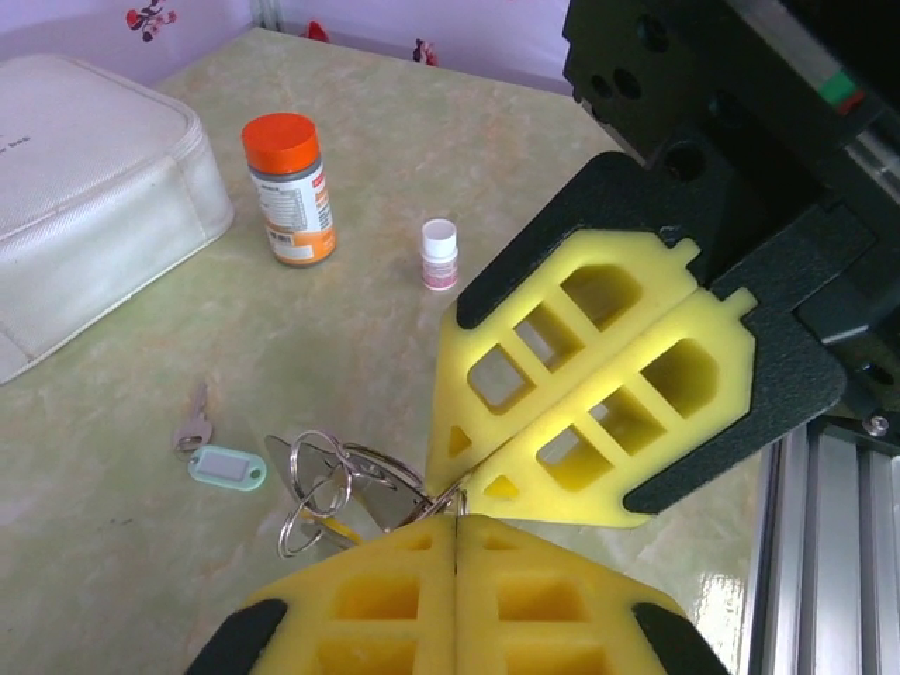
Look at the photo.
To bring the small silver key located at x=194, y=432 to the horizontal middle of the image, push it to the right.
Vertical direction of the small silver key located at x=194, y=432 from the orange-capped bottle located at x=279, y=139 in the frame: down
